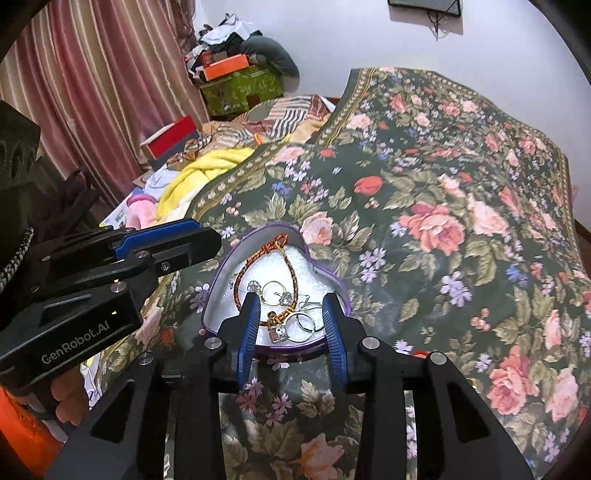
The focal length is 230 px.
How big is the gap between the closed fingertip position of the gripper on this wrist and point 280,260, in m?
0.053

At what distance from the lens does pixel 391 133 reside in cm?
40.7

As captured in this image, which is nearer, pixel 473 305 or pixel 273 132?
pixel 473 305

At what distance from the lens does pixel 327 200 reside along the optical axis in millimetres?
224

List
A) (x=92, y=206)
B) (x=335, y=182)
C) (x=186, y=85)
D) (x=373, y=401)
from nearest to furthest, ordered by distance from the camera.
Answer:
(x=373, y=401) → (x=335, y=182) → (x=92, y=206) → (x=186, y=85)

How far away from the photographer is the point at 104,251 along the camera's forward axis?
0.110 metres

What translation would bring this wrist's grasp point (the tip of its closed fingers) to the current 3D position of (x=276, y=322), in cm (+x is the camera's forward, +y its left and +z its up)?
(1.6, 0.9, -1.5)

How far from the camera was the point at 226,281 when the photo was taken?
0.550 ft

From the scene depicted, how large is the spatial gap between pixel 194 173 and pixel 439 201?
0.415m

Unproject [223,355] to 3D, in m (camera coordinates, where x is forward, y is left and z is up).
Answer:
(0.074, 0.024, -0.041)

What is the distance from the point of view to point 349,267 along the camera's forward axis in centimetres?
18.4

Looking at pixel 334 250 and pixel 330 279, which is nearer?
pixel 330 279

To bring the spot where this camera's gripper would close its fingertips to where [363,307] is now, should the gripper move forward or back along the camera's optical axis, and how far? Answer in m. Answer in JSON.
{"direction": "forward", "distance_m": 0.033}

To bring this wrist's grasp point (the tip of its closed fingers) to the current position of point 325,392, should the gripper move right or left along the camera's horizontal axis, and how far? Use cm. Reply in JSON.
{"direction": "right", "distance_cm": 2.4}

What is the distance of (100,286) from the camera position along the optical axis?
2.61 inches

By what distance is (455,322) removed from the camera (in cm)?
12.8

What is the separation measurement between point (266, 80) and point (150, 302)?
1.582 metres

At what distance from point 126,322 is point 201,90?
1778 millimetres

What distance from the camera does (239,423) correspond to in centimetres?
12.0

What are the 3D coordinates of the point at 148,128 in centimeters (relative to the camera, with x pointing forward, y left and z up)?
(126.8, 100.3, 83.3)

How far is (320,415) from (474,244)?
0.594 ft

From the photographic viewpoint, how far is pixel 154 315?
0.211 meters

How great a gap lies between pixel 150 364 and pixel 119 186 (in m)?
1.676

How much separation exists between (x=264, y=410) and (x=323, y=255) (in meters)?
0.134

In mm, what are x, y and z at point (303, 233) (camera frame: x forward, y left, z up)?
(217, -14, 10)

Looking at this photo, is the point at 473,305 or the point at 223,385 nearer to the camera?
the point at 223,385

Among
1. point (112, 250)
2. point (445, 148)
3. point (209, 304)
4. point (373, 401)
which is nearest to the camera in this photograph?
point (373, 401)
